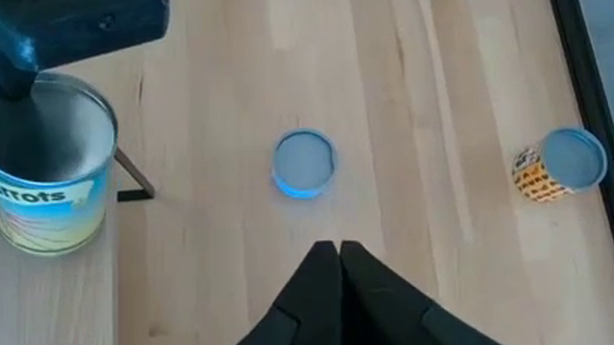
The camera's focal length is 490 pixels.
Prompt: What's the depth of the point at <247, 297> in this frame (cm)? Tell me briefly.
Response: Depth: 46.5 cm.

Prompt: Can you estimate how far the point at <242, 321> is from the point at <451, 338> (cm)? Answer in a sentence.
Response: That's roughly 41.9 cm.

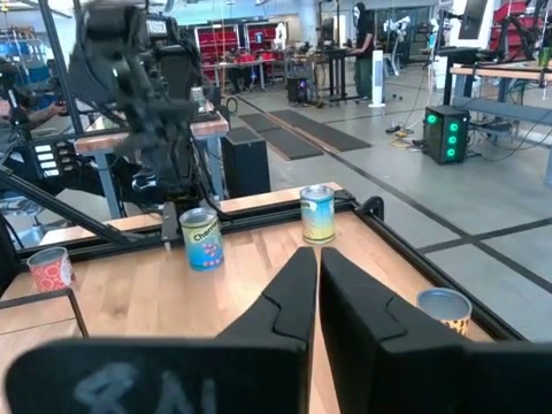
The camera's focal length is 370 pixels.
Prompt: What's the depth of the point at <305, 27> in this frame (cm)? Tell me briefly.
Response: Depth: 508.3 cm.

Prompt: Can you estimate how far the point at <305, 27> is from the point at <30, 320> (cm)? Answer in a sentence.
Response: That's roughly 526.4 cm.

